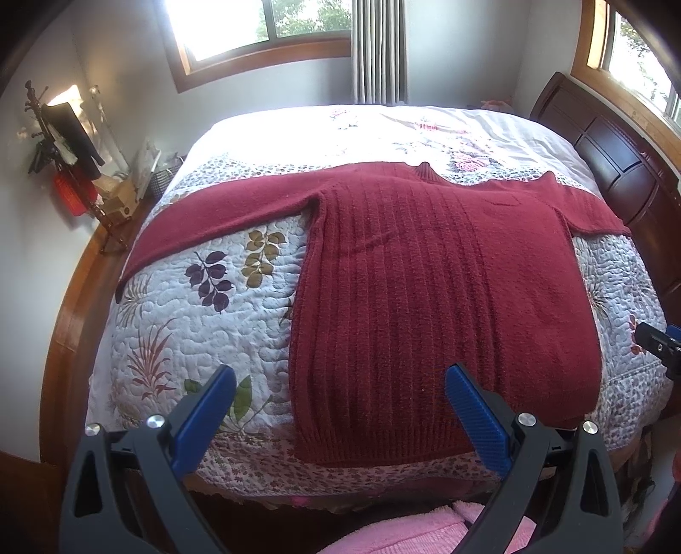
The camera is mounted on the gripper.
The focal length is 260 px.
How far is the leaf-patterned quilt seen at column 191, row 332 from me, looking through this camera? Answer: about 298 millimeters
Distance of the dark red knitted sweater seen at column 425, row 289 from camera < 700 millimeters? Answer: yes
Please tell me the depth of point column 319, row 334 as seen from the camera. Answer: about 303 millimeters
I'd like the distance from the camera to point column 399, row 79. Answer: about 1334 millimeters
Not the pixel distance, the real one: how far is the dark red knitted sweater seen at column 425, row 289 from the leaf-patterned quilt seen at column 191, row 332? Answer: about 302 millimeters
How far is point column 435, row 86 from me, looking through this camera? Answer: about 1372 millimeters
